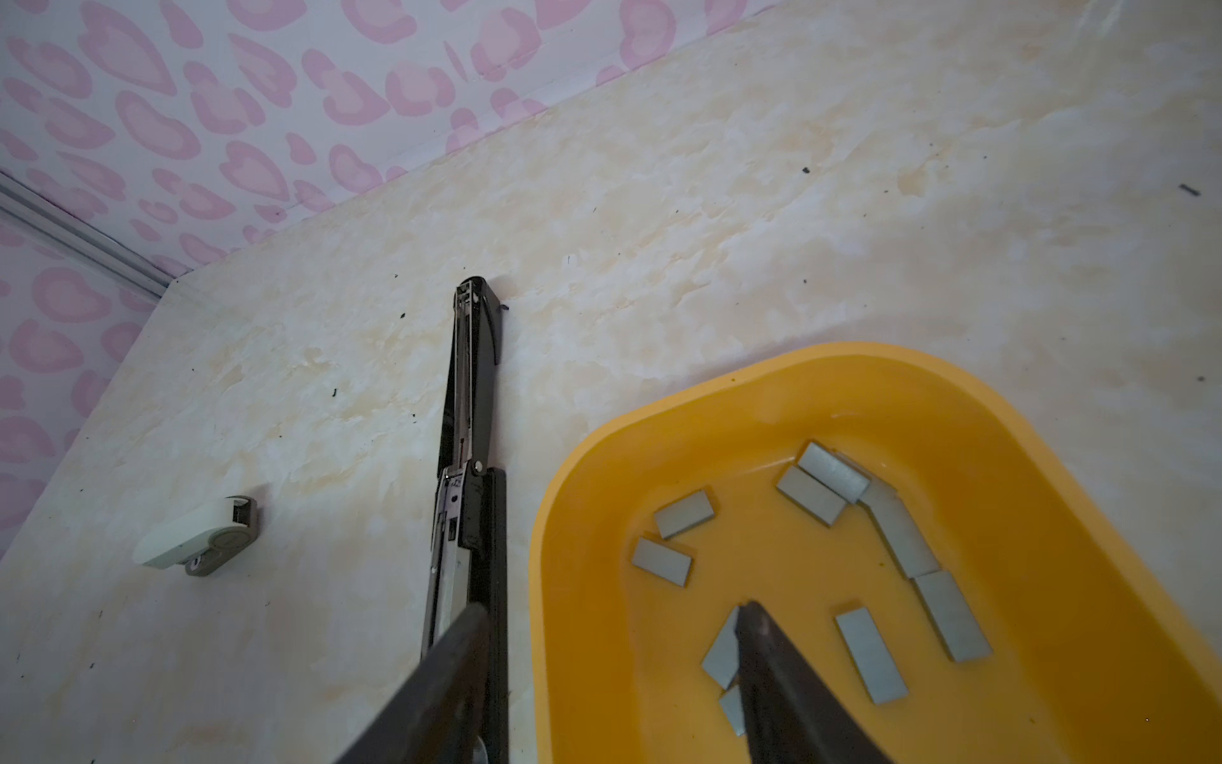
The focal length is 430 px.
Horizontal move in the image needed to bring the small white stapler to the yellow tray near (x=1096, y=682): right.
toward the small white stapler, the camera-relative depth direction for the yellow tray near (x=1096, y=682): farther
